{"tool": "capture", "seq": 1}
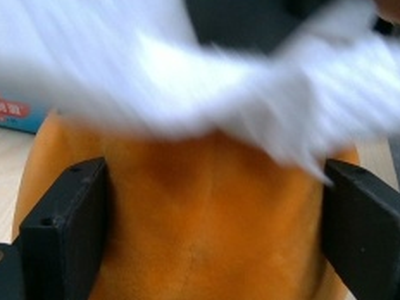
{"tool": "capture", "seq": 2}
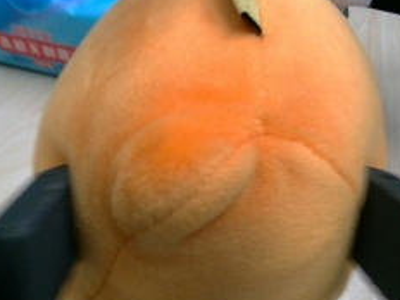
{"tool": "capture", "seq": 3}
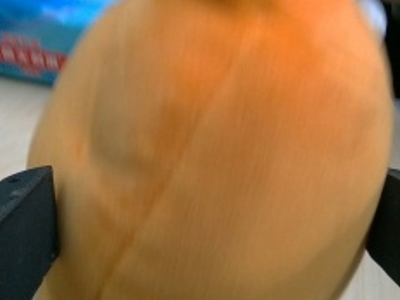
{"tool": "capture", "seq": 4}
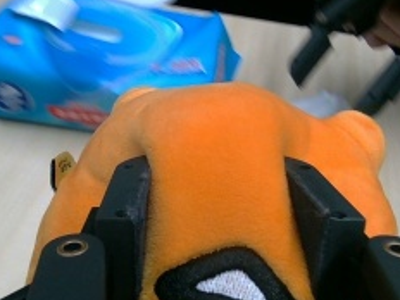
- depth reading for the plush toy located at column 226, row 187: 9 cm
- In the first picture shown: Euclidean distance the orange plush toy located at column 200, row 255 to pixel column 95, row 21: 5 cm
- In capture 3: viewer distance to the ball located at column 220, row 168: 7 cm
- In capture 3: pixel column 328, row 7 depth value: 8 cm
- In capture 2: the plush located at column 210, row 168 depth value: 7 cm
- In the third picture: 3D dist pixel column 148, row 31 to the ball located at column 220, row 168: 3 cm
